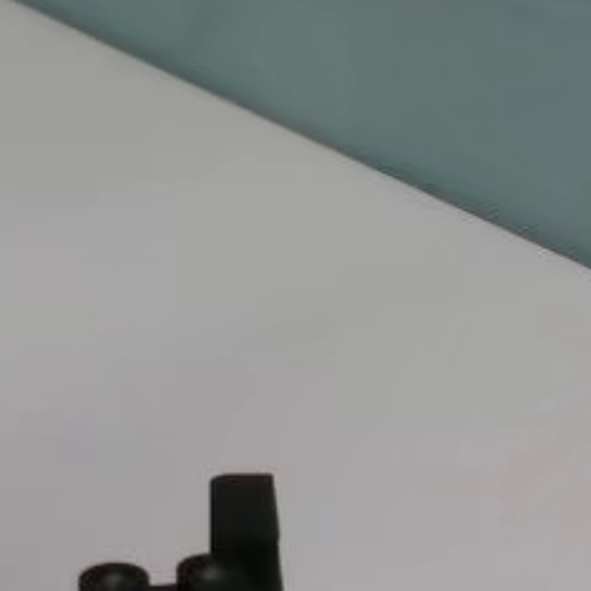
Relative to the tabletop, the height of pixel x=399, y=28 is 2.0 inches.
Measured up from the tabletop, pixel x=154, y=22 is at 0.6 inches.
